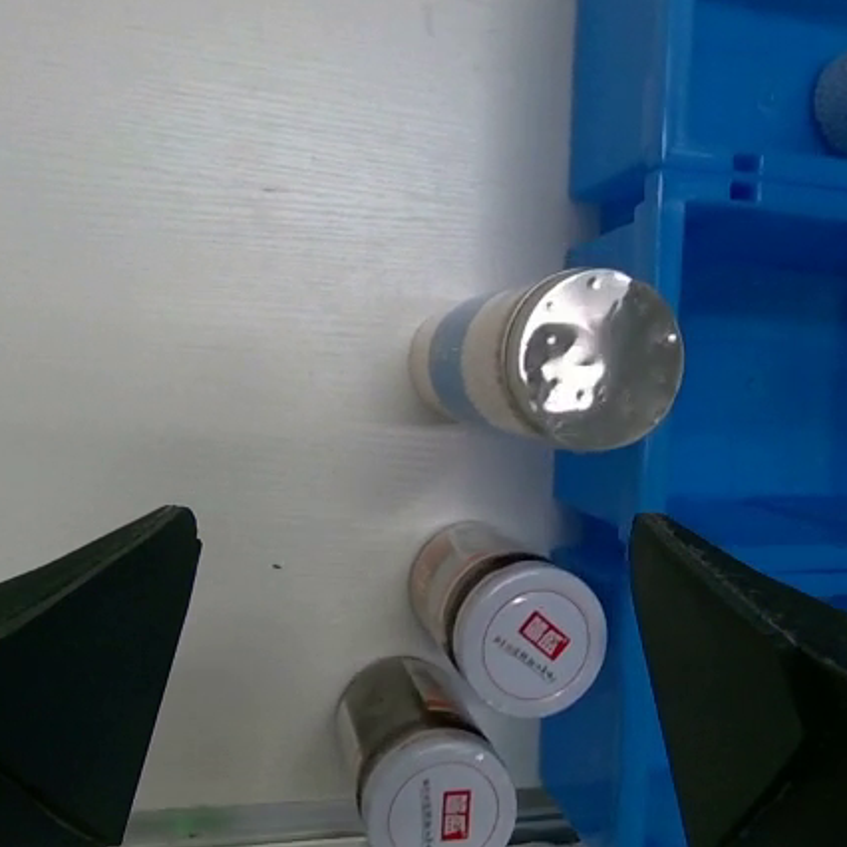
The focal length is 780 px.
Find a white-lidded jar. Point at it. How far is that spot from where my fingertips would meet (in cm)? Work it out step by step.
Where the fingertips would meet: pixel (408, 529), depth ≈ 14.9 cm
White-lidded jar: pixel (519, 623), depth ≈ 30.2 cm
Ahead = object depth - fingertip depth = 30.2 - 14.9 = 15.3 cm
Right of the fingertips ≈ 3.8 cm
Down from the fingertips ≈ 5.4 cm
Straight-line distance = √(ahead² + right² + down²) = √(15.3² + 3.8² + 5.4²) = 16.7 cm
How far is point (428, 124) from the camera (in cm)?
37.1
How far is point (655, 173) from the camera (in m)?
0.287
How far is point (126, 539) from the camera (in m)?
0.124
